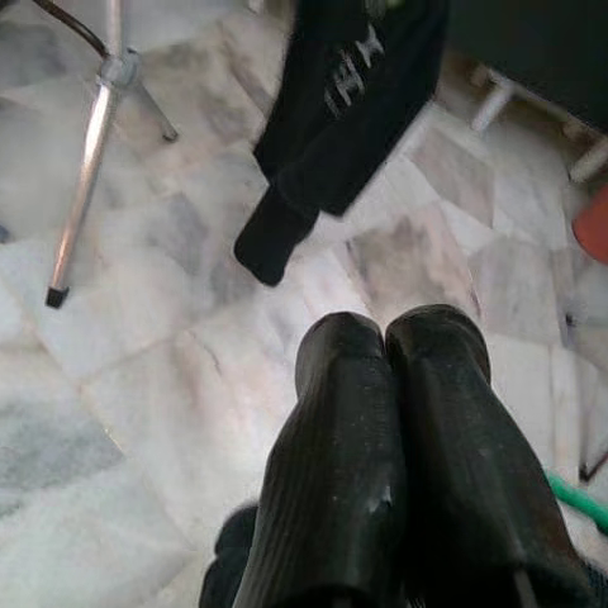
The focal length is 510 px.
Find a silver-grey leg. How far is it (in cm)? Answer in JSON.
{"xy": [107, 101], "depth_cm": 69.7}
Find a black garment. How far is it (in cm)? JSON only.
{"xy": [360, 75], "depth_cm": 55.9}
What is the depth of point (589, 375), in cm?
121.9
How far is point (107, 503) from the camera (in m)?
0.71
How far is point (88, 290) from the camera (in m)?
0.84
